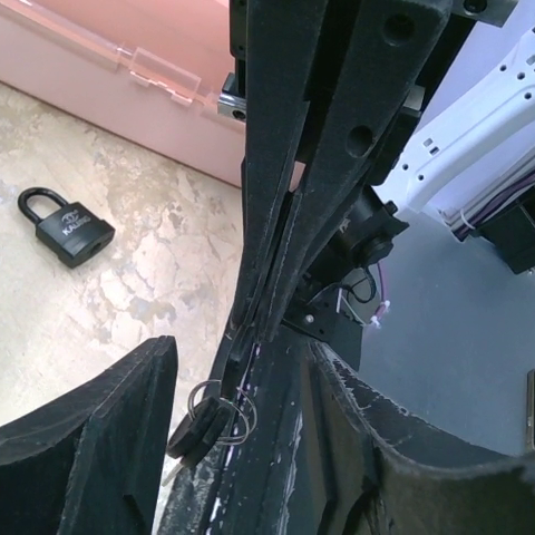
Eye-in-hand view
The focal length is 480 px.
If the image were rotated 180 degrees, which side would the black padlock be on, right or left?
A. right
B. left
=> A
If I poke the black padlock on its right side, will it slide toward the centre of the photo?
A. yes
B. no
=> B
